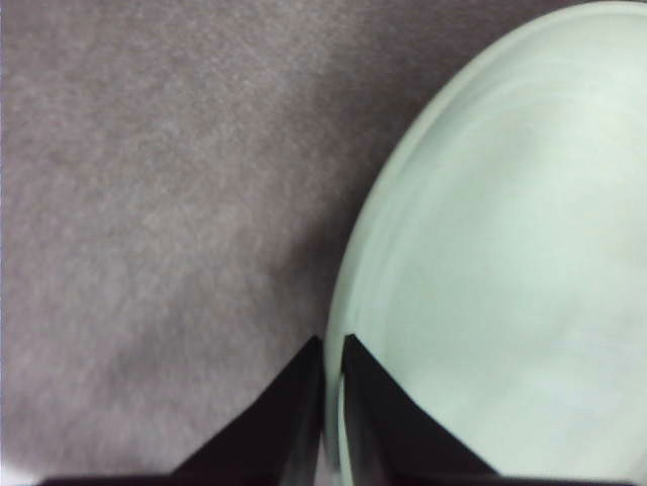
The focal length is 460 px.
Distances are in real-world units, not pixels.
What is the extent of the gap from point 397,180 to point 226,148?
0.176 ft

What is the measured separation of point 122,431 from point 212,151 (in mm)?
93

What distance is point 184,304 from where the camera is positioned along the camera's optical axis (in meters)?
0.145

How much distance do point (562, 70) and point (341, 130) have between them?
7.2cm

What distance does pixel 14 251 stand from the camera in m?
0.134

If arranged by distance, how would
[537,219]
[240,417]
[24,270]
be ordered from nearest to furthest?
[240,417]
[24,270]
[537,219]

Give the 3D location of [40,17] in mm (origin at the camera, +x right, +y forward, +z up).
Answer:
(-82, 129, 63)

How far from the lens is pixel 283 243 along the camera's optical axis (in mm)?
147

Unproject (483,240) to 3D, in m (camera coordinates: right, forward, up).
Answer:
(0.051, 0.156, 0.000)

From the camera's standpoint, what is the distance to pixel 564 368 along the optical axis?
6.81 inches

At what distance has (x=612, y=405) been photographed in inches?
7.04

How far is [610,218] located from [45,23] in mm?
195

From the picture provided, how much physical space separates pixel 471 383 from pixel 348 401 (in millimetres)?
77

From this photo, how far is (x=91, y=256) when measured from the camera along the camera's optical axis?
0.138m

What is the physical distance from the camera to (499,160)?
0.493 ft

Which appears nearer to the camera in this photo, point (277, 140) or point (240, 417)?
point (240, 417)

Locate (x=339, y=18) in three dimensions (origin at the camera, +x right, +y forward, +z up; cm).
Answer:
(0.2, 14.2, 6.9)

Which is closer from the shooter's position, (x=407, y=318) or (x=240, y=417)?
(x=240, y=417)

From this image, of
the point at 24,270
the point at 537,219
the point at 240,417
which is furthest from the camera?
the point at 537,219

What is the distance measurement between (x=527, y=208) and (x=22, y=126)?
160 mm

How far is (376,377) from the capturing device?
9.9 centimetres

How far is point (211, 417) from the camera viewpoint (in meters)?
0.151
